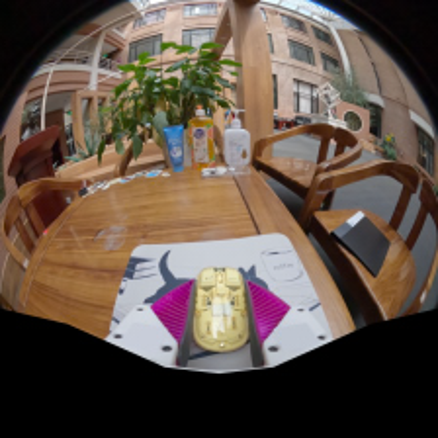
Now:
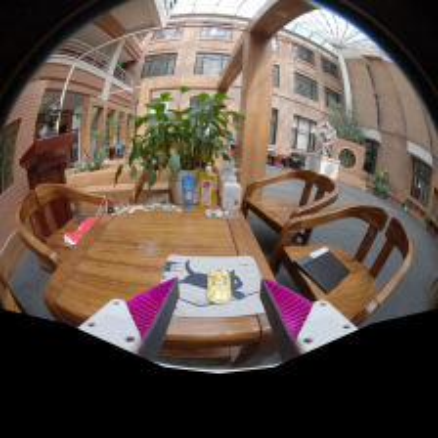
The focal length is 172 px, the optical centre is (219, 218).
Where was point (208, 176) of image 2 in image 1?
[200, 122]
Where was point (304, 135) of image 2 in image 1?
[306, 99]
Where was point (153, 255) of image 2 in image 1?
[114, 247]
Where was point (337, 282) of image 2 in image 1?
[381, 259]
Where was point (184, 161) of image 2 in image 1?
[174, 120]
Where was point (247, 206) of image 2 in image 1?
[258, 166]
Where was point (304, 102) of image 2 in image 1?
[302, 67]
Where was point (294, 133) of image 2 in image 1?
[296, 97]
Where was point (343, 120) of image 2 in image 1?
[344, 83]
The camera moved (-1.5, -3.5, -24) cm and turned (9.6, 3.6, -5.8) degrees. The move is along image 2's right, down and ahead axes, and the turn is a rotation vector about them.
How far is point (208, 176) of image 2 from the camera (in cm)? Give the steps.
In image 1: (200, 122)
Lens distortion: too large to triangulate
Depth ≈ 74.7 cm
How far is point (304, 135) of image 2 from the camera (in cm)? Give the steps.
In image 1: (306, 99)
Lens distortion: too large to triangulate
Depth ≈ 688.3 cm
